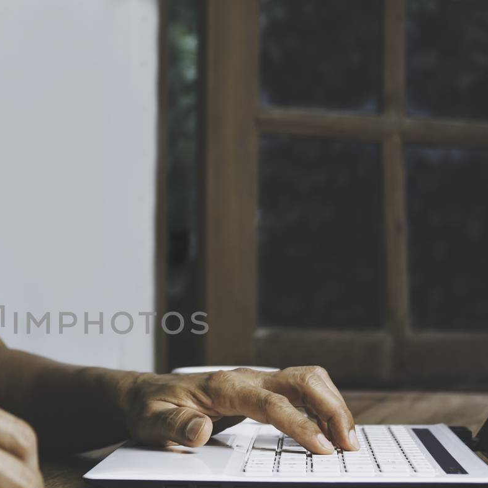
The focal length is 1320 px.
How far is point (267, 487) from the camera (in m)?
0.656
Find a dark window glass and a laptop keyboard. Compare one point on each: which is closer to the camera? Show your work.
Dark window glass: at (320, 234), depth ~ 206.1 cm
Laptop keyboard: at (362, 462), depth ~ 70.4 cm
Compare the depths: 70.4 < 206.1
Closer to the camera: laptop keyboard
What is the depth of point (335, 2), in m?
1.714
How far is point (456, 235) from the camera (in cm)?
176.1
